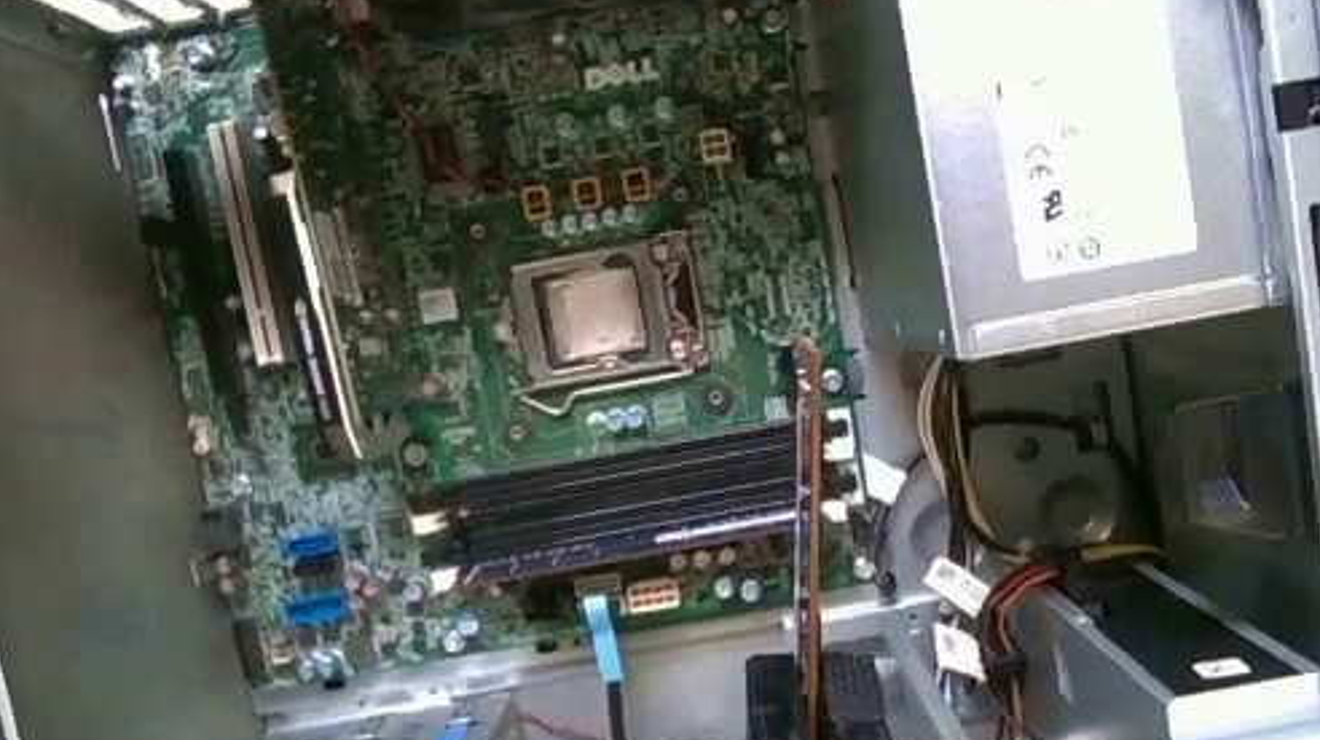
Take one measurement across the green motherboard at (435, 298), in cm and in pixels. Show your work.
True size ≈ 24.5 cm
Edges: (172, 344), (828, 230)
Size in pixels = √((828 - 172)² + (344 - 230)²) = 666 px
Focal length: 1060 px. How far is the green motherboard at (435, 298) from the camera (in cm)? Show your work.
Depth = focal length · true size / size in pixels = 1060 · 24.5 / 666 = 39.0 cm
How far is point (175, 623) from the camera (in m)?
0.363
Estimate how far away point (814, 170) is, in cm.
39.0
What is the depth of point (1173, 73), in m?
0.246
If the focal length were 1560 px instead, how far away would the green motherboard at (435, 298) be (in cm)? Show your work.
Depth = focal length · true size / size in pixels = 1560 · 24.5 / 666 = 57.4 cm
